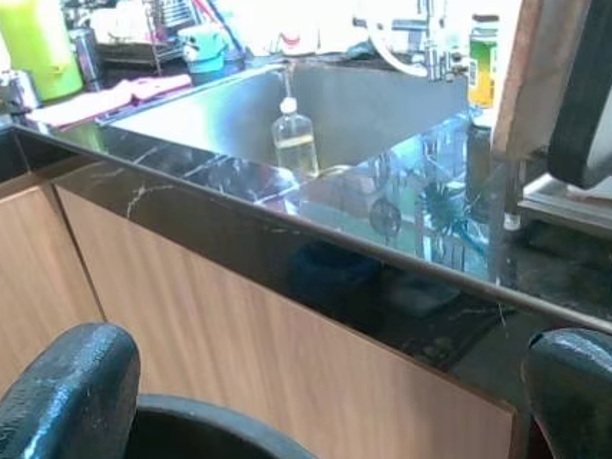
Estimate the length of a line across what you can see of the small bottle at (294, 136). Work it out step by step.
True size ≈ 8.3 cm
Opposite edges: (275, 139), (313, 134)
Apparent size = √((313 − 275)² + (139 − 134)²) = 38 px
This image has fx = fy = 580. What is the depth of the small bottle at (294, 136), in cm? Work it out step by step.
Distance from the camera = focal length × true size / apparent size = 580 × 8.3 / 38 = 126.7 cm
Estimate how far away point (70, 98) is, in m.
1.227
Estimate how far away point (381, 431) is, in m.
0.602
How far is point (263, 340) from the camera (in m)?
0.717
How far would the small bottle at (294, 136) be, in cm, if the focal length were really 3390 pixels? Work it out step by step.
Distance from the camera = focal length × true size / apparent size = 3390 × 8.3 / 38 = 740.4 cm
